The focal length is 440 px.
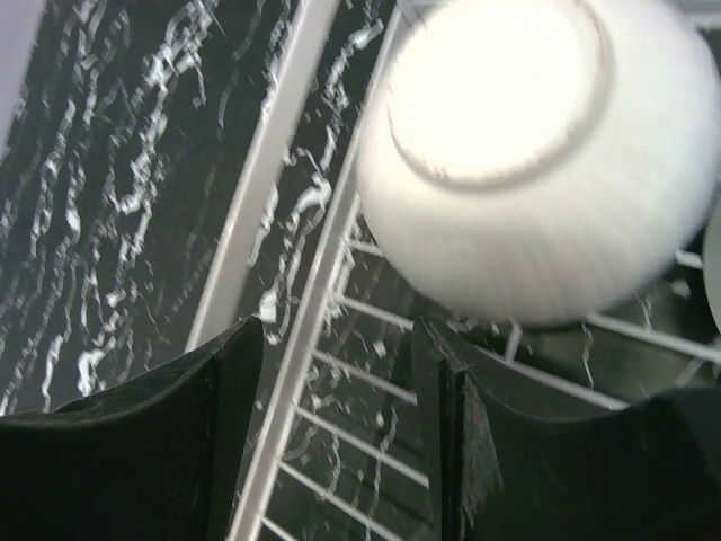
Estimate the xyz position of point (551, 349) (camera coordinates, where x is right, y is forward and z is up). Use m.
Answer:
(0.084, 0.195, -0.033)

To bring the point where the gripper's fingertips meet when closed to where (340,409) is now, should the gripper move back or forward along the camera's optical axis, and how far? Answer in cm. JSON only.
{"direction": "forward", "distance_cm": 9.0}

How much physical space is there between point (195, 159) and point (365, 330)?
0.192m

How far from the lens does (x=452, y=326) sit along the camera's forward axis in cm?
21.8

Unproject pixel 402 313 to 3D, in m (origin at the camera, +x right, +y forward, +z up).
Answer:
(0.022, 0.231, -0.020)

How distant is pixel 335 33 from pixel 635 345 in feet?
0.812

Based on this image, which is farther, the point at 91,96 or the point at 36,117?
the point at 36,117

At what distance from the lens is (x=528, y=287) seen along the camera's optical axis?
0.403ft

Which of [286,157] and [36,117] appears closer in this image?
[286,157]

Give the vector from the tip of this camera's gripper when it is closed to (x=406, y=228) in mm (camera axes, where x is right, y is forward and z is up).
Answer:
(22, -15, 31)

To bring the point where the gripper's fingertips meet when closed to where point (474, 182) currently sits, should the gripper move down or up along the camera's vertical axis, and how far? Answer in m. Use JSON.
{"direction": "up", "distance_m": 0.039}

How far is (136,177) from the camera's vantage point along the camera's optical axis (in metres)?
0.360

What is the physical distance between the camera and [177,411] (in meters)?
0.076

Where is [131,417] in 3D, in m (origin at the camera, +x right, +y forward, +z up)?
(-0.033, 0.063, -0.021)

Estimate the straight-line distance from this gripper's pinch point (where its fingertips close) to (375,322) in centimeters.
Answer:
9.1

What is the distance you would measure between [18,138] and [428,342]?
21.48 inches

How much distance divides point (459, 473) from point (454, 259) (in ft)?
0.196

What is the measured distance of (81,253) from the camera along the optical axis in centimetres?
38.0

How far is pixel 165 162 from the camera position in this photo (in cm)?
34.5

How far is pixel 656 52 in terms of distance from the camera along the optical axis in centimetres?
9.5

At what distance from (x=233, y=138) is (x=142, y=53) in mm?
157

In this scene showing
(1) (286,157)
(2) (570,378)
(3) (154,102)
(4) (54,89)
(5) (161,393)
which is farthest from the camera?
(4) (54,89)

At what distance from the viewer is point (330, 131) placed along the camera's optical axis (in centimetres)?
27.2

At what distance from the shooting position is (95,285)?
36.3 cm

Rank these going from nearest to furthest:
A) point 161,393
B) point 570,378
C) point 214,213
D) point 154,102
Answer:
point 161,393 < point 570,378 < point 214,213 < point 154,102

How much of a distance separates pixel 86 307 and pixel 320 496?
0.260 meters

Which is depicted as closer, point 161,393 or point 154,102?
point 161,393
